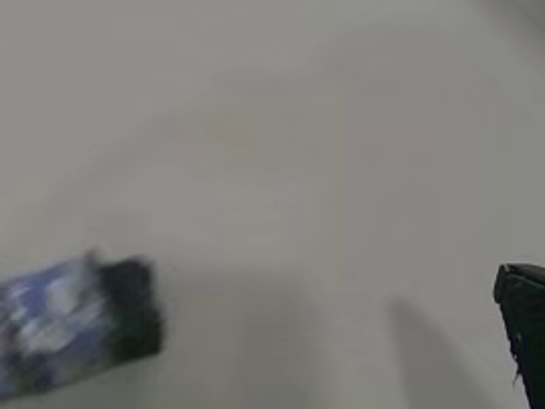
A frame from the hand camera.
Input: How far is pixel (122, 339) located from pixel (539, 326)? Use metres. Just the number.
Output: 0.070
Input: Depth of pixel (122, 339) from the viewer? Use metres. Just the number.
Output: 0.136
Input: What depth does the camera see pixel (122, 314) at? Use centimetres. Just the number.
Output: 13.6
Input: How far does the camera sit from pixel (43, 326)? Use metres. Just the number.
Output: 0.130
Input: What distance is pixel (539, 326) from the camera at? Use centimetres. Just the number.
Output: 9.7
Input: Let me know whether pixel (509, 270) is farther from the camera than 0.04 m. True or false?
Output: True.
